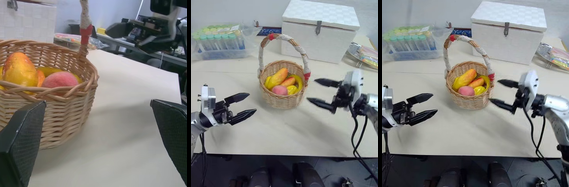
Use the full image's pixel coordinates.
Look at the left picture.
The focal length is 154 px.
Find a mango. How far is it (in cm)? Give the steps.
Position in the image: (20, 69)
Endpoints: (5, 64), (37, 73)
Span in the image = sqrt((37 - 5)^2 + (73 - 64)^2) = 33 px
Actual span: about 5.2 cm
Distance = focal length * actual span / span in the image = 154 * 5.2 / 33 = 24.3 cm
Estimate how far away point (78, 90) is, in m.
0.20
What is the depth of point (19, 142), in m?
0.06
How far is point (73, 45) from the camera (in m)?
0.72
